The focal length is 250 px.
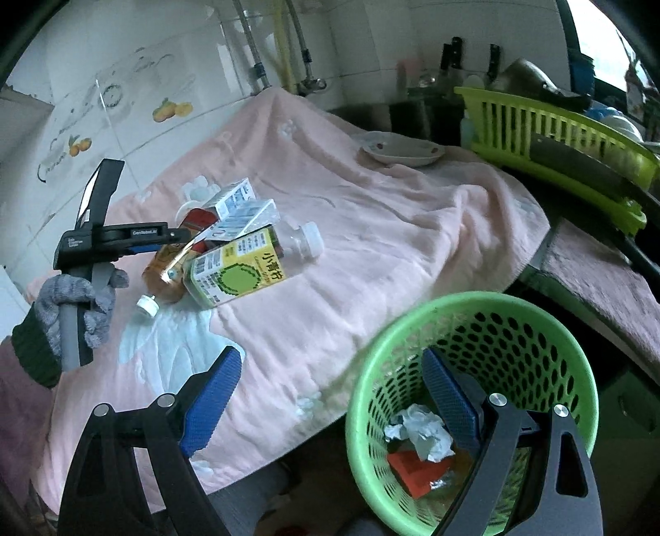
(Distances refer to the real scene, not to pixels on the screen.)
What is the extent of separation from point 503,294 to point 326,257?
8.67 inches

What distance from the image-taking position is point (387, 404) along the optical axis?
0.298 metres

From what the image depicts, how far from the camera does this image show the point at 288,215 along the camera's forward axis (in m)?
0.406

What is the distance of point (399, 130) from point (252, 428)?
725 millimetres

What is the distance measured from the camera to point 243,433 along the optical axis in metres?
0.192

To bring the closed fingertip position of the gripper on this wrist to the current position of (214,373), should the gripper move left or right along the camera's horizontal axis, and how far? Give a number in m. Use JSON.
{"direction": "left", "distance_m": 0.047}

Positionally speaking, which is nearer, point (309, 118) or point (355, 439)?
point (355, 439)

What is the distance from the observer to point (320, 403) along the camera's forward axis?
25.0 cm

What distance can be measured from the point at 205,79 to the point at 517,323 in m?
0.770

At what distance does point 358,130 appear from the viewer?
1.983ft

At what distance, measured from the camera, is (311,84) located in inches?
20.95

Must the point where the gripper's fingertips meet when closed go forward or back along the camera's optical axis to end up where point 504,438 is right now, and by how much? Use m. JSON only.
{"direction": "back", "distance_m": 0.079}

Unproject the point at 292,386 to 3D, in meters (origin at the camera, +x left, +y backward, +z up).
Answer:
(0.033, -0.214, -0.096)

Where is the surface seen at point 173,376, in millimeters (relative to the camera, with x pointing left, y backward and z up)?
(167, -222, -104)

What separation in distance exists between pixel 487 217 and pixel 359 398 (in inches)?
11.18

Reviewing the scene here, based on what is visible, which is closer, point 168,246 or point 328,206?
point 168,246

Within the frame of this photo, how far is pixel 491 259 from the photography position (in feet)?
0.871

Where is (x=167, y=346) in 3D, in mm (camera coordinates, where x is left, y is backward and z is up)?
(197, -256, -80)

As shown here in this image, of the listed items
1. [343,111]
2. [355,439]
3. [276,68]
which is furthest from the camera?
[343,111]

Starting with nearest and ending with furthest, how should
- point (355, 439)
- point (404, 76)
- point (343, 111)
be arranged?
1. point (355, 439)
2. point (404, 76)
3. point (343, 111)

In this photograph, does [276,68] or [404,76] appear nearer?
[276,68]

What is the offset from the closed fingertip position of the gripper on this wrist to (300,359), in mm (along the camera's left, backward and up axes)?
(27, -88, -34)

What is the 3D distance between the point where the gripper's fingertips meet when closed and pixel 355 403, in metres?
0.110

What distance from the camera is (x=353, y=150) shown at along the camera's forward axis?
50.7 cm

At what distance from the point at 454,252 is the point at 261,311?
238 millimetres

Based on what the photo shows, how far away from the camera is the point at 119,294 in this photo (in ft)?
1.220

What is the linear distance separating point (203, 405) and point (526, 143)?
1.732 ft
